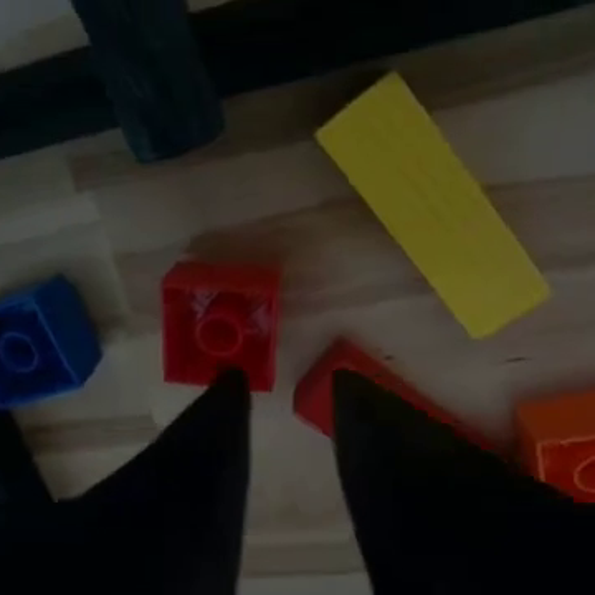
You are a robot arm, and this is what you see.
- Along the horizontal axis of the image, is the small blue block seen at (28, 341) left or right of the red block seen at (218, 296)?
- Left
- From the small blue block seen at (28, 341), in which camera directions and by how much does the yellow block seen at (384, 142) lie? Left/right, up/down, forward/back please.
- Right by 9.8 centimetres, up by 5.0 centimetres, back by 2.8 centimetres
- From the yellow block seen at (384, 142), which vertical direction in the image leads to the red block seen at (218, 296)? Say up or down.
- Down
